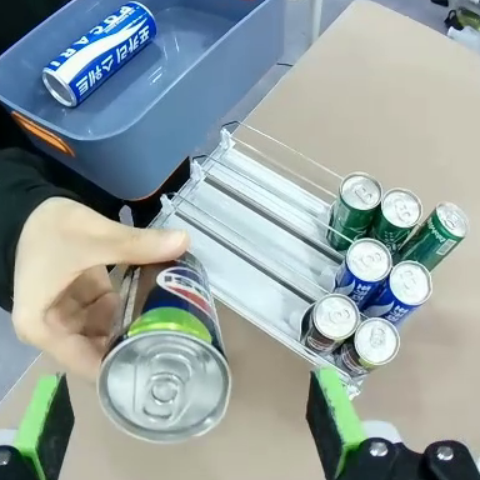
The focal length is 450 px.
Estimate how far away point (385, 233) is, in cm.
51.5
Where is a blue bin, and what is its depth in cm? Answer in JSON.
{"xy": [148, 118], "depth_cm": 33.2}
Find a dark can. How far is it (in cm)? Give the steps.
Location: (331, 320)
Opposite edges: (313, 305), (344, 340)
Size in pixels = sqrt((344 - 313)^2 + (340 - 305)^2) = 47 px
Real size ≈ 5.1 cm
Depth = focal length * real size / size in pixels = 450 * 5.1 / 47 = 48.8 cm
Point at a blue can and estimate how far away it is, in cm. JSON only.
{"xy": [406, 289], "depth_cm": 45.2}
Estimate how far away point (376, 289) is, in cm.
49.6
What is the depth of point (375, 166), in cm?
67.7
